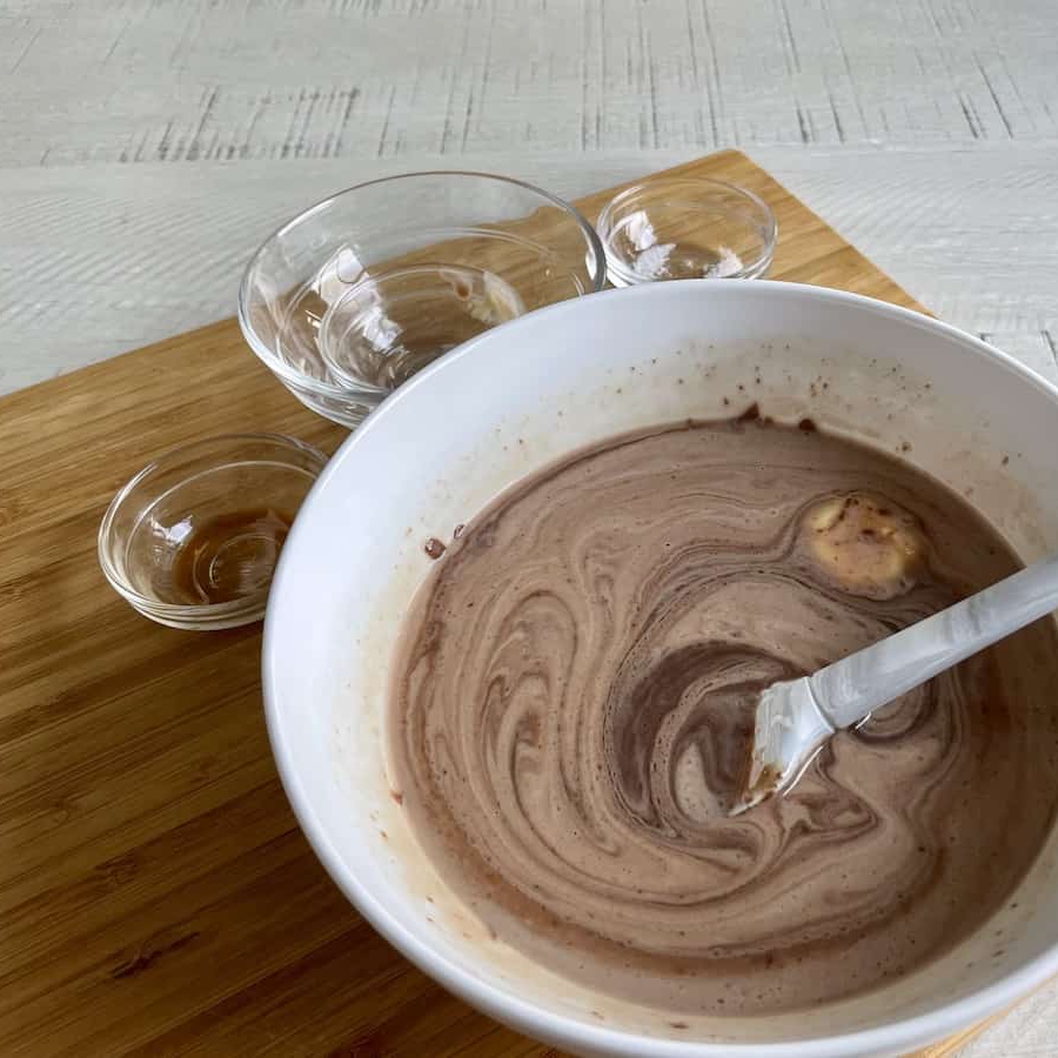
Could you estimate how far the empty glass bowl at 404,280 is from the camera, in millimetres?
460 mm.
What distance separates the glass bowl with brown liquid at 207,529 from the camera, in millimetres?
411 mm.
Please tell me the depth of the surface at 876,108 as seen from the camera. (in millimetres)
579 mm.
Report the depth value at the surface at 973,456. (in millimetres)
388 mm.
